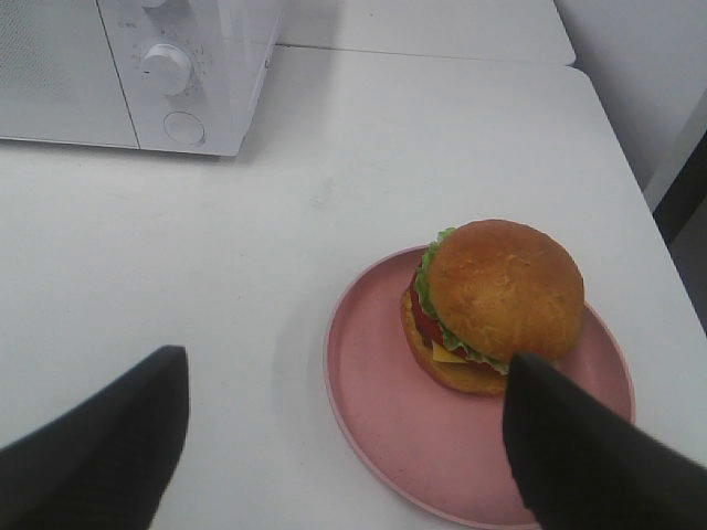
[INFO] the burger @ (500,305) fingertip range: 0.216 metres
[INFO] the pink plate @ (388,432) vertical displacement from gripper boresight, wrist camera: 0.167 metres down
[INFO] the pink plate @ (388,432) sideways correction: 0.026 metres right
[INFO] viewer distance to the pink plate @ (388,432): 0.356 metres
